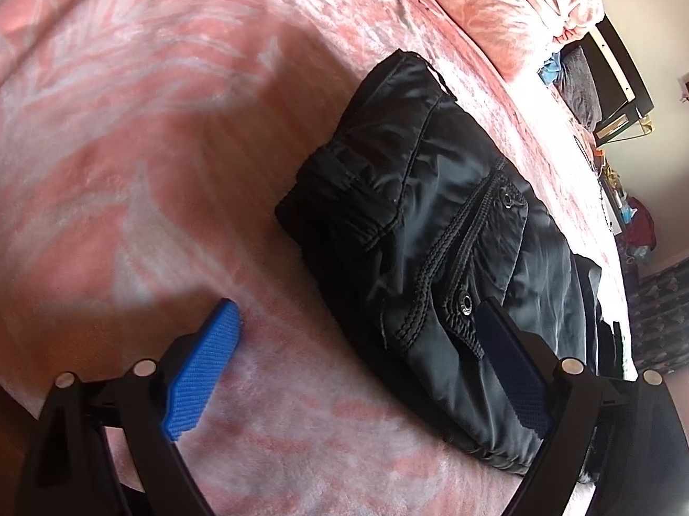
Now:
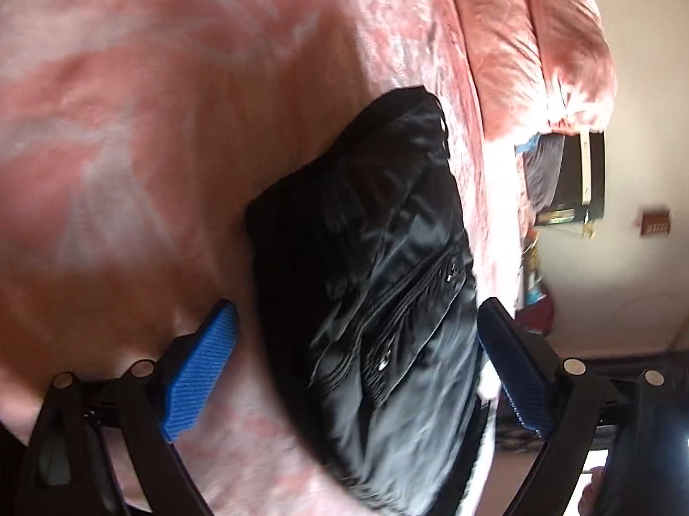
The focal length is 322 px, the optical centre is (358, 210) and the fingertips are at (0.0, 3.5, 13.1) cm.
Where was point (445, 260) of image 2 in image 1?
[494, 191]
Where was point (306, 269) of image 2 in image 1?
[335, 233]
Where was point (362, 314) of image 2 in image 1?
[422, 265]
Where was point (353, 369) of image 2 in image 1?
[430, 320]
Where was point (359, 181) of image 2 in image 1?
[358, 143]
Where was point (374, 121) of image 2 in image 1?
[362, 96]
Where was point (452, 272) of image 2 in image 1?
[508, 201]
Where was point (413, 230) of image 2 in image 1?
[442, 171]
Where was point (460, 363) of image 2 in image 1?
[564, 293]
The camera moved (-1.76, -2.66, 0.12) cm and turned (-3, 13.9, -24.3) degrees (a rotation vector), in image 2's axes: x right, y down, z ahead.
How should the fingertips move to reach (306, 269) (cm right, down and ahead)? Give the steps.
In image 1: (335, 233)
Lens distortion: small
Without the rotation = (335, 233) rotated by (3, -13.9, 24.3) degrees = (252, 188)
Parallax in y = 188 - 269 = -81 px
Pixels from centre = 188 - 210 = -22 px
Depth = (focal length × move down - pixels from centre × move ahead) / parallax = (322 × (-2.66) - (-22) × 0.12) / (-81) = (-856.52 - (-2.64)) / (-81) = -853.88 / (-81) = 10.5 cm
Right of the camera = (x - centre x) × depth / focal length = (306 - 358) × 10.5 / 322 = -1.7 cm
Down from the camera = (y - centre y) × depth / focal length = (269 - 210) × 10.5 / 322 = 1.9 cm
From the fingertips = (right, down, depth) - fingertips = (-1.7, 1.9, 10.5) - (0.0, 3.5, 13.1) = (-1.7, -1.6, -2.6) cm
Is that point where the fingertips would close? no
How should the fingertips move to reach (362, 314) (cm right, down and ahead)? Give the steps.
In image 1: (422, 265)
Lens distortion: small
Without the rotation = (422, 265) rotated by (3, -13.9, 24.3) degrees = (321, 253)
Parallax in y = 253 - 314 = -61 px
Pixels from centre = 253 - 210 = 43 px
Depth = (focal length × move down - pixels from centre × move ahead) / parallax = (322 × (-2.66) - 43 × 0.12) / (-61) = (-856.52 - 5.16) / (-61) = -861.68 / (-61) = 14.1 cm
Right of the camera = (x - centre x) × depth / focal length = (362 - 358) × 14.1 / 322 = 0.2 cm
Down from the camera = (y - centre y) × depth / focal length = (314 - 210) × 14.1 / 322 = 4.6 cm
From the fingertips = (right, down, depth) - fingertips = (0.2, 4.6, 14.1) - (0.0, 3.5, 13.1) = (0.2, 1.1, 1.0) cm
Is that point where the fingertips would close? maybe
